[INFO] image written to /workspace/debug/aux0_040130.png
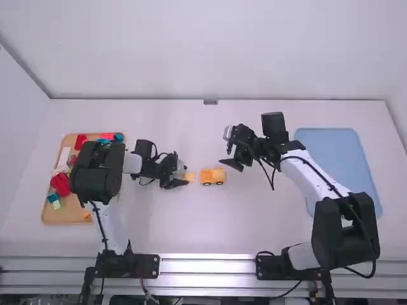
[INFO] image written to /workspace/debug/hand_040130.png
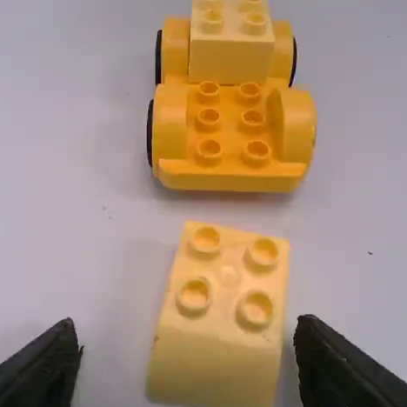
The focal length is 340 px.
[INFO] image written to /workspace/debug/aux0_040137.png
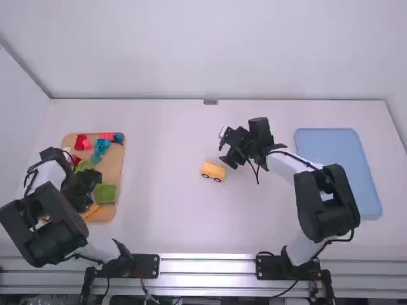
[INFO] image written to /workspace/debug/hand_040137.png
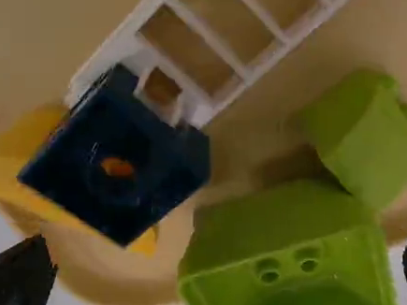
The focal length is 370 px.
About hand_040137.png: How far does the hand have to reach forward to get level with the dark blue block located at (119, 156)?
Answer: 0.7 cm
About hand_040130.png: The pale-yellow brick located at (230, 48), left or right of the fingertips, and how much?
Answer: 1.6 cm right
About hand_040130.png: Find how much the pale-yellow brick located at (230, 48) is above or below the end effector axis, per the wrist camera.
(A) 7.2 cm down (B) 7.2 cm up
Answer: B
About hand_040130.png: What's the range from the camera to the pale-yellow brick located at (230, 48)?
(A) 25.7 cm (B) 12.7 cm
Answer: B
